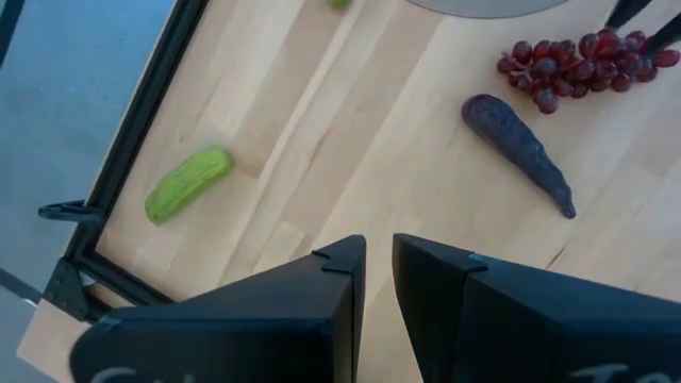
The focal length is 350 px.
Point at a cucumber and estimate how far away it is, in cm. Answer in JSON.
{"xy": [206, 166], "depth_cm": 37.2}
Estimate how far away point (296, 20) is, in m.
0.382
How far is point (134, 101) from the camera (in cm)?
39.1
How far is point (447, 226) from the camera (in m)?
0.383
